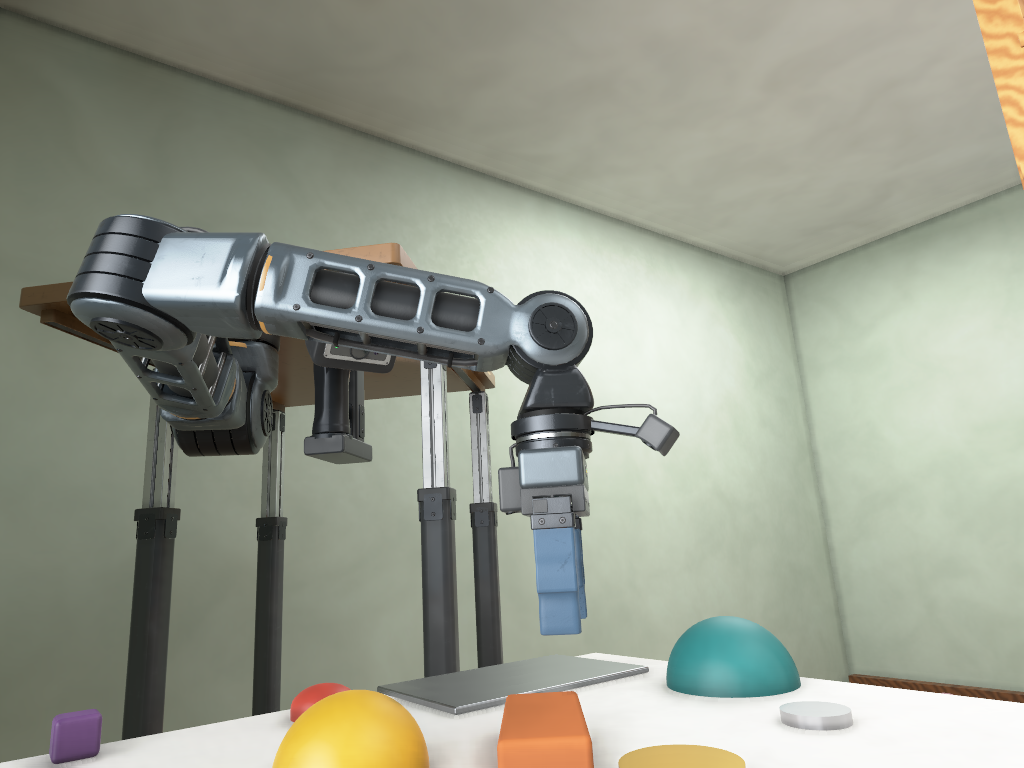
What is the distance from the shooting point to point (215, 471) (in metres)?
2.14

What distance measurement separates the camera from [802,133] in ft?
9.74

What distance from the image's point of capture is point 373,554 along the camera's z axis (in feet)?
7.83

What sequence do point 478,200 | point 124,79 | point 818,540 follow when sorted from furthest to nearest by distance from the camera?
point 818,540
point 478,200
point 124,79

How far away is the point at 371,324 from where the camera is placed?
537mm

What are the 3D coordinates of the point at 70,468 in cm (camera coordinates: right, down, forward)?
(-125.6, 24.0, 190.9)

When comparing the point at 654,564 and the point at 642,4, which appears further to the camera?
the point at 654,564

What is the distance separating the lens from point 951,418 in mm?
3671

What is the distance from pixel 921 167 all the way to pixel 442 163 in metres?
2.35

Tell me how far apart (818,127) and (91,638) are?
3275 millimetres

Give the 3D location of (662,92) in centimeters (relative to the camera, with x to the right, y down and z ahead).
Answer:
(59.3, -114.9, 264.4)

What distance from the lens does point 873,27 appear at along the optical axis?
2.37 metres

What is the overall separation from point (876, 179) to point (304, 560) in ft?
10.58

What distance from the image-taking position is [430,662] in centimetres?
103.9

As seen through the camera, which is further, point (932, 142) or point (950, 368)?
point (950, 368)

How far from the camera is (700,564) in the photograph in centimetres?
340.7

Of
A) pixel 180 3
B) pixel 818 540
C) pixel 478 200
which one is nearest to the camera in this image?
pixel 180 3

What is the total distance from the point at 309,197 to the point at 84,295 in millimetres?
2157

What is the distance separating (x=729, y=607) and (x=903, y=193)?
2363 millimetres

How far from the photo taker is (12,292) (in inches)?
75.72

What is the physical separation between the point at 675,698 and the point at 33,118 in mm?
2452

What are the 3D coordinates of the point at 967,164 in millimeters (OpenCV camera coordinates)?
(2242, -1080, 3303)

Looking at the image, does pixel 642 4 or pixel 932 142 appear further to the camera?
pixel 932 142
